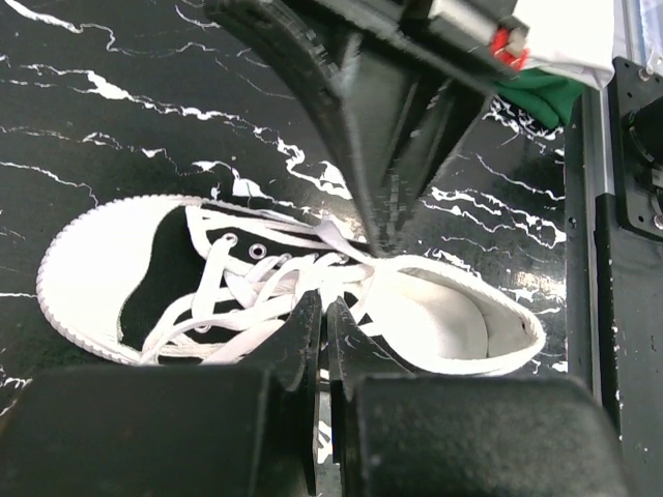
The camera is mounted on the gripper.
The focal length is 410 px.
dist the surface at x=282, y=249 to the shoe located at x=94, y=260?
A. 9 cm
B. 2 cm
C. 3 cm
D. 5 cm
A
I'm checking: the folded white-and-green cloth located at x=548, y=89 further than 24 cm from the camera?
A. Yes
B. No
A
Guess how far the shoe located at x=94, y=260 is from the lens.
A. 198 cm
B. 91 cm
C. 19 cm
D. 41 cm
C
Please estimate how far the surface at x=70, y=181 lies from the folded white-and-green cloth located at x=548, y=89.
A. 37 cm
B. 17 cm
A
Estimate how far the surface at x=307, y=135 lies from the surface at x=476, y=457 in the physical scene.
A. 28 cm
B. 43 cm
A
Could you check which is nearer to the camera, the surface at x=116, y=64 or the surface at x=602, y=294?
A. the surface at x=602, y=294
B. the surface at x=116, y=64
B
